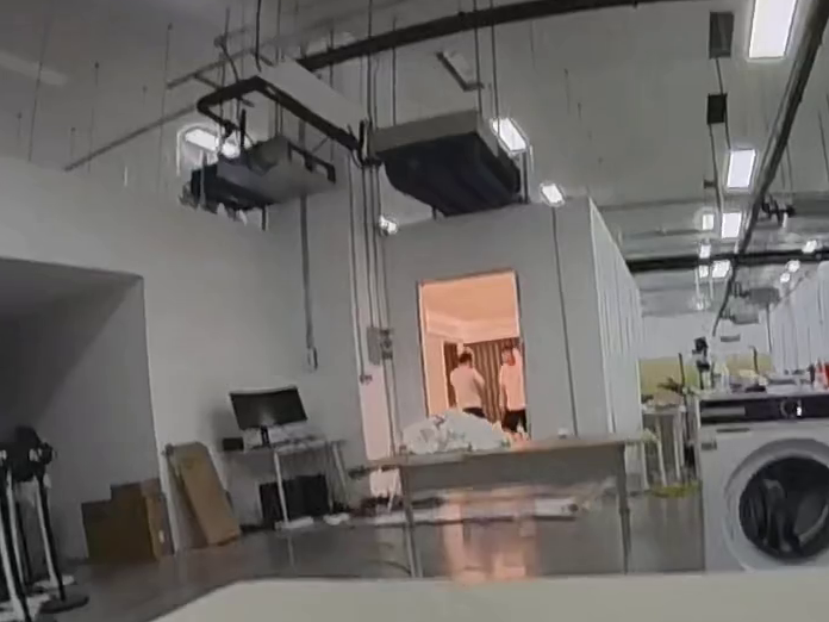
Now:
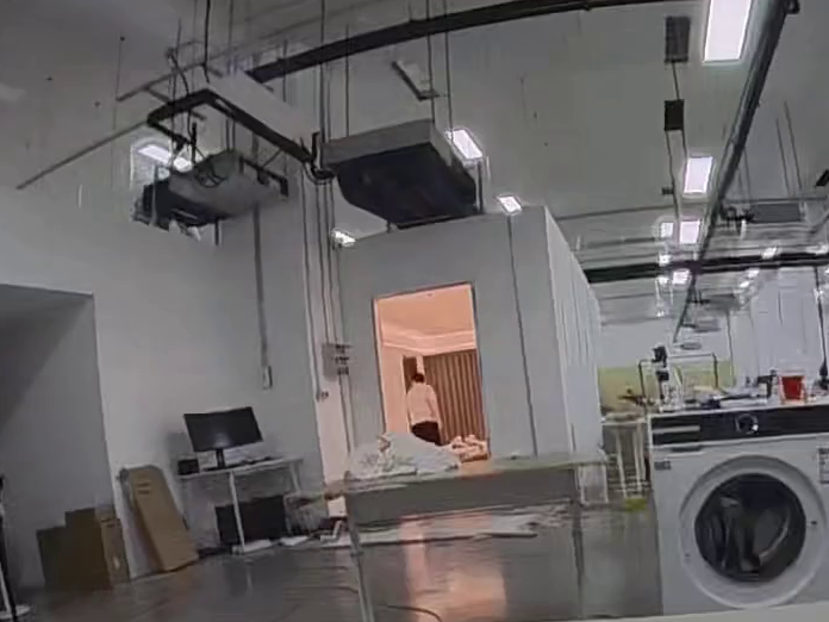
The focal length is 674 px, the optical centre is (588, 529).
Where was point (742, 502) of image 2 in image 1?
[784, 484]
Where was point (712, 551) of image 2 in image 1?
[755, 529]
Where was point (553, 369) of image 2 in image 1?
[594, 357]
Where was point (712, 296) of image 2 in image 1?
[753, 289]
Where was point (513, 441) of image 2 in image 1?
[556, 425]
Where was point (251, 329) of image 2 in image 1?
[297, 312]
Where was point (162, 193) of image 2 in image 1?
[210, 178]
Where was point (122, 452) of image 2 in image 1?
[168, 428]
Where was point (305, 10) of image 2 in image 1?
[353, 1]
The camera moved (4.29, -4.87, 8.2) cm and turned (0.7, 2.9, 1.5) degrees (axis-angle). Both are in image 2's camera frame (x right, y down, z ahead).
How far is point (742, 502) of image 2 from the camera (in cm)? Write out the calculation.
In image 1: (784, 484)
Lens distortion: small
With the camera's turn undone = (784, 484) rotated by (-0.7, -2.9, -1.5) degrees = (746, 488)
Parallax in y = 488 − 502 = -14 px
Pixels from centre = 488 − 529 = -41 px
Depth = (focal length × move down − pixels from centre × move ahead) ÷ parallax = (674 × (-4.87) − (-41) × 8.2) ÷ (-14) = (-3282.38 − (-336.2)) ÷ (-14) = -2946.18 ÷ (-14) = 210.4 cm
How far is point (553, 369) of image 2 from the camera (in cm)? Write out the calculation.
In image 1: (594, 357)
Lens distortion: small
With the camera's turn undone = (594, 357) rotated by (-0.7, -2.9, -1.5) degrees = (556, 366)
Parallax in x = 556 − 553 = 3 px, too small to triangulate
Depth ≈ 666.9 cm
